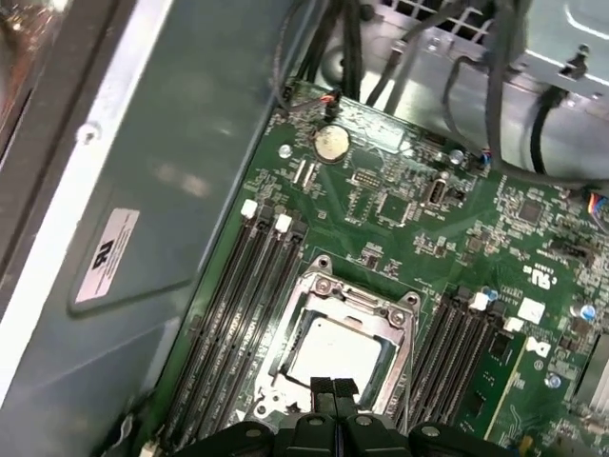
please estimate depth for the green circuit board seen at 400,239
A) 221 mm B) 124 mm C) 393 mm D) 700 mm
A

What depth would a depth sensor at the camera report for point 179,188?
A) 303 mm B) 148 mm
B

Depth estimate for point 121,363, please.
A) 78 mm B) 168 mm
B

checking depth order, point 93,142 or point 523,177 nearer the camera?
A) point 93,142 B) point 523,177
A

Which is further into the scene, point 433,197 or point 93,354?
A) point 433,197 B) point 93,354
A

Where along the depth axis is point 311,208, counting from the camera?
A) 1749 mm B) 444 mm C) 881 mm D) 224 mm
D

